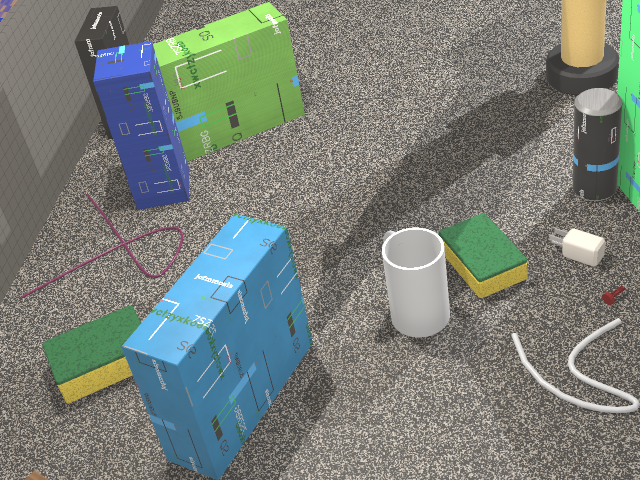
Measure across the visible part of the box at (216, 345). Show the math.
Physical size: about 23.3 cm
Edges: (156, 433), (289, 239)
Size in pixels = sqrt((289 - 156)^2 + (433 - 239)^2) = 235 px
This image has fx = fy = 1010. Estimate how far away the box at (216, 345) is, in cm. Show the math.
Distance from the camera = focal length * physical size / size in pixels = 1010 * 23.3 / 235 = 100.1 cm
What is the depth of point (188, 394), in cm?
91.9
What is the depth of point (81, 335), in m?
1.13
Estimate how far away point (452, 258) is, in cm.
117.2
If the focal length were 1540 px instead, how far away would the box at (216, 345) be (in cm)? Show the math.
Distance from the camera = focal length * physical size / size in pixels = 1540 * 23.3 / 235 = 152.7 cm
